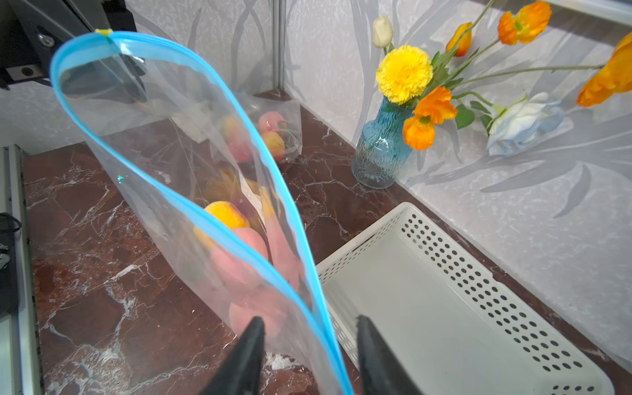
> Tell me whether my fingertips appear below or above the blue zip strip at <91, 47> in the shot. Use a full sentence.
In the shot, the fingertips are below the blue zip strip at <91, 47>.
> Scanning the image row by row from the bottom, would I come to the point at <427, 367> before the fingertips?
Yes.
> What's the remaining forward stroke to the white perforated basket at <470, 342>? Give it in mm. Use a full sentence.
Moving straight along its axis, the tool tip reaches the level of the white perforated basket at <470, 342> after 172 millimeters.
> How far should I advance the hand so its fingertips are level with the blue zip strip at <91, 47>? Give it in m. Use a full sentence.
The axial distance from the jaws to the blue zip strip at <91, 47> is 0.103 meters.
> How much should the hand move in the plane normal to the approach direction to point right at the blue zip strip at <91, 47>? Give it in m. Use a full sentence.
The alignment correction needed for the blue zip strip at <91, 47> in the gripper's own frame is 0.140 meters to the left and 0.106 meters up.
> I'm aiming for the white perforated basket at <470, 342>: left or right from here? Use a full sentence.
In this image, the white perforated basket at <470, 342> sits on the gripper's right.
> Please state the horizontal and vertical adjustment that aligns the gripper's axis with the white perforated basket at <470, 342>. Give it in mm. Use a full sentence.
The alignment correction needed for the white perforated basket at <470, 342> in the gripper frame is 270 millimeters to the right and 278 millimeters down.
